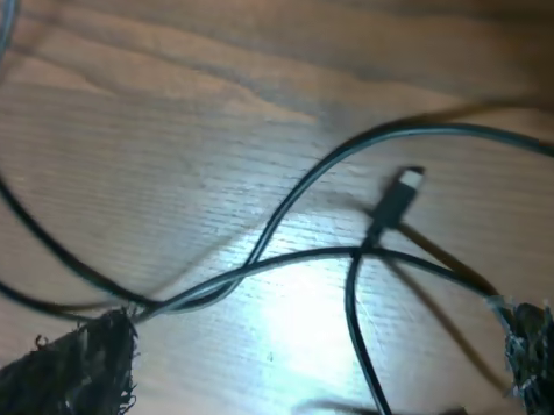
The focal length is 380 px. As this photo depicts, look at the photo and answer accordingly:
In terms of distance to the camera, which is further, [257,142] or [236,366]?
[236,366]

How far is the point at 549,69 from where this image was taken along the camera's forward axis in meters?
0.13

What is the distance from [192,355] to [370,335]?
10.6 cm

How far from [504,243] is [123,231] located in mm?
189

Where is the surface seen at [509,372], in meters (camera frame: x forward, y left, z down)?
(0.083, -0.054, 0.039)

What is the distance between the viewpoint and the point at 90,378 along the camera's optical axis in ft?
0.27

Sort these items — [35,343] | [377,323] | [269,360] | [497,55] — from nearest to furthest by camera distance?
[497,55], [377,323], [269,360], [35,343]

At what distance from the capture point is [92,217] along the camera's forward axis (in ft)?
0.71

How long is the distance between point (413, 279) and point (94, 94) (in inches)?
6.96

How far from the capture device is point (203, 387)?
0.761 ft

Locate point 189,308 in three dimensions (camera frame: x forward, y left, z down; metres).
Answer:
(0.216, 0.048, 0.056)

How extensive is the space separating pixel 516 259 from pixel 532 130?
56 millimetres

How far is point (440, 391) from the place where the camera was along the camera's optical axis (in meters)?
0.18

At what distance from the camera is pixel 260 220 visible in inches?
7.31

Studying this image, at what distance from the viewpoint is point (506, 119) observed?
0.14 metres

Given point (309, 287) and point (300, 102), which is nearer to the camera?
point (300, 102)

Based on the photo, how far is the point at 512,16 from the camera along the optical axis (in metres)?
0.13

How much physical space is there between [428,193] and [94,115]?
0.16 meters

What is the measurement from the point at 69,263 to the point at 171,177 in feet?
0.30

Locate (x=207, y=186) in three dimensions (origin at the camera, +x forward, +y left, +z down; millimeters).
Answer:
(189, 33, -10)

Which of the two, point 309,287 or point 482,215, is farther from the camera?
point 309,287

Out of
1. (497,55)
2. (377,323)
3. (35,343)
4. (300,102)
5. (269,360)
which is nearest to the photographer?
(497,55)

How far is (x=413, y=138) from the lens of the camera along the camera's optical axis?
0.15m
